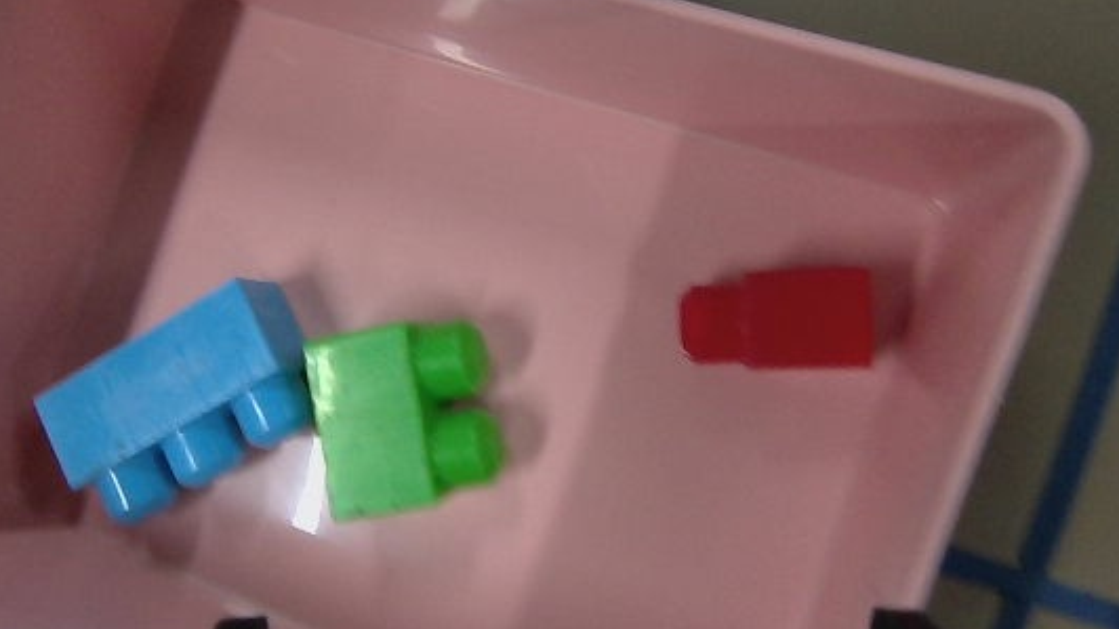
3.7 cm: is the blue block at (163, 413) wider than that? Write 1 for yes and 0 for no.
1
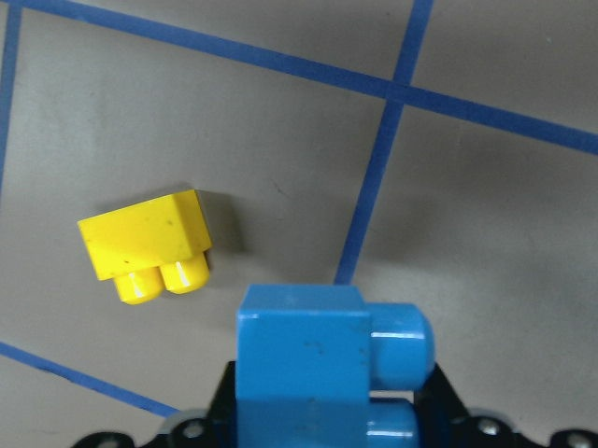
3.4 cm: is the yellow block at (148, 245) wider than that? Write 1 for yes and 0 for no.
1
